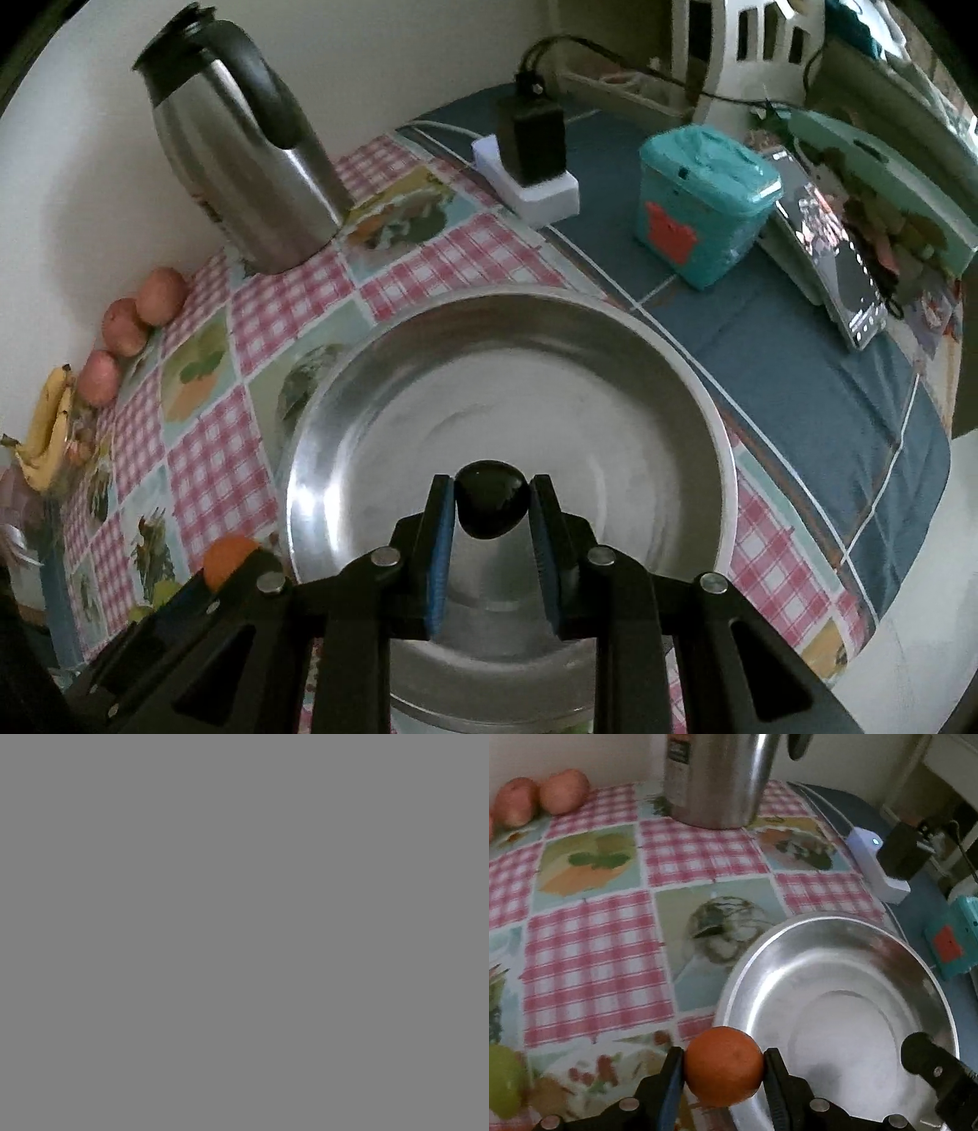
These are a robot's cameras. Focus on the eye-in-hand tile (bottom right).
From the viewpoint of this photo, the brownish fruit at pixel (550, 1091) is 11.9 centimeters away.
From the viewpoint of this photo, the steel plate at pixel (843, 956) is 23.1 centimeters away.
Seen from the camera, the spot at (667, 1090) lies at a depth of 7.8 centimeters.
The camera is separated from the spot at (826, 798) by 43.6 centimeters.
The nearer to the camera, of the spot at (797, 961) and the spot at (607, 1118), is the spot at (607, 1118).
The camera sees the spot at (728, 1062) at a depth of 9.9 centimeters.
The camera is separated from the spot at (684, 988) by 19.4 centimeters.
